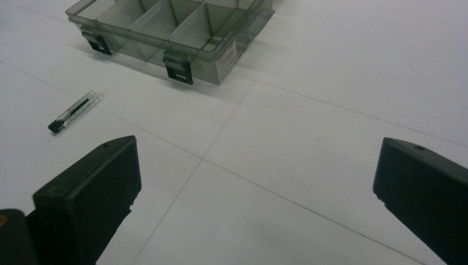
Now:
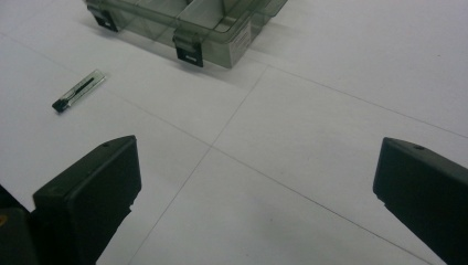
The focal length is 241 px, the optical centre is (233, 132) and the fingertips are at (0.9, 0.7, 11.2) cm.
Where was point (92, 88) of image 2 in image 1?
[87, 109]
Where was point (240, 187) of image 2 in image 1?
[231, 196]
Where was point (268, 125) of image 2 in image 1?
[256, 136]
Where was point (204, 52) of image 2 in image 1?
[193, 70]
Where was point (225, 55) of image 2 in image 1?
[213, 72]
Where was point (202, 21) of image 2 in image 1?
[190, 42]
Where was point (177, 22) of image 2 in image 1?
[166, 44]
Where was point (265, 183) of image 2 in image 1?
[255, 191]
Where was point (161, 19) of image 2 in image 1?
[152, 41]
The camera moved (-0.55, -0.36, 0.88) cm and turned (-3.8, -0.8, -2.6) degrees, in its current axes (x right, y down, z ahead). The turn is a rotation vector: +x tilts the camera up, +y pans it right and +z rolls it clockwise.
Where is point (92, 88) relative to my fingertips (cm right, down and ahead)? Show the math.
Match in image 1: (87, 109)
Lens distortion: small
With the camera's turn undone = (87, 109) rotated by (3.8, 0.8, 2.6) degrees = (92, 86)
Disparity in y = 86 − 88 = -2 px, too small to triangulate
Depth by eye ≈ 22.8 cm
Right of the camera ≈ -13.5 cm
Down from the camera ≈ -4.2 cm
Offset = (right, down, depth) − fingertips = (-13.5, -4.2, 22.8) − (0.9, 0.7, 11.2) = (-14.4, -4.9, 11.6) cm
If I closed now, would that point be between the fingertips? no
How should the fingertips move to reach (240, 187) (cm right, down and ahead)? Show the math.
Match in image 1: (231, 196)
Lens distortion: small
With the camera's turn undone = (231, 196) rotated by (3.8, 0.8, 2.6) degrees = (232, 179)
Disparity in x = 232 − 240 = -8 px, too small to triangulate
Depth by eye ≈ 16.8 cm
Right of the camera = (x − centre x) × depth ÷ focal length = (240 − 233) × 16.8 ÷ 241 = 0.5 cm
Down from the camera = (y − centre y) × depth ÷ focal length = (187 − 132) × 16.8 ÷ 241 = 3.8 cm
Offset = (right, down, depth) − fingertips = (0.5, 3.8, 16.8) − (0.9, 0.7, 11.2) = (-0.4, 3.1, 5.6) cm
If I closed now, would that point be between the fingertips? no
